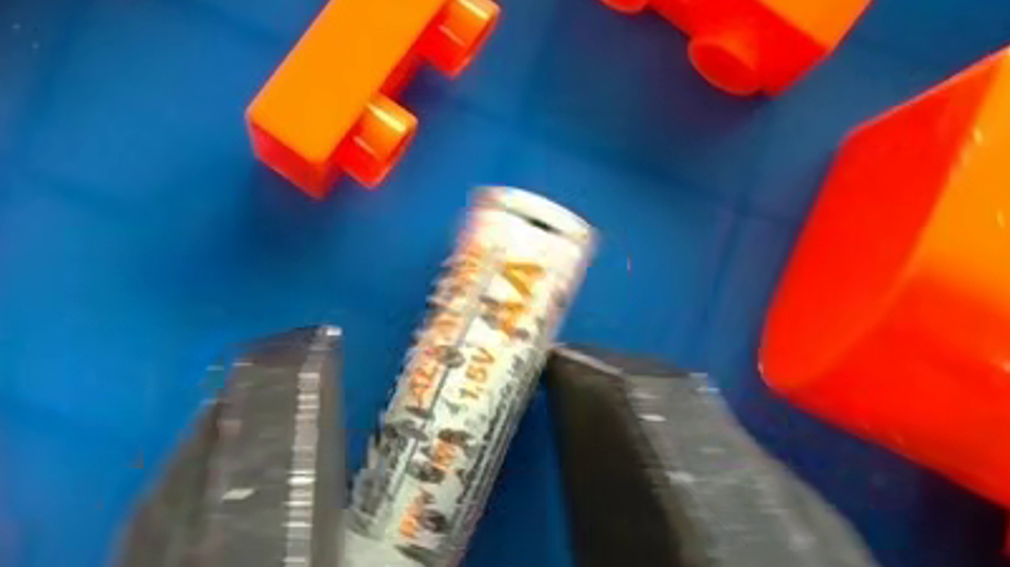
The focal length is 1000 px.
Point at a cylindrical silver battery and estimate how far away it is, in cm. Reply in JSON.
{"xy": [467, 404], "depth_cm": 10.4}
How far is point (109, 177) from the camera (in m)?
0.116
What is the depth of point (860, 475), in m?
0.118
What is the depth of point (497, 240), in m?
0.105
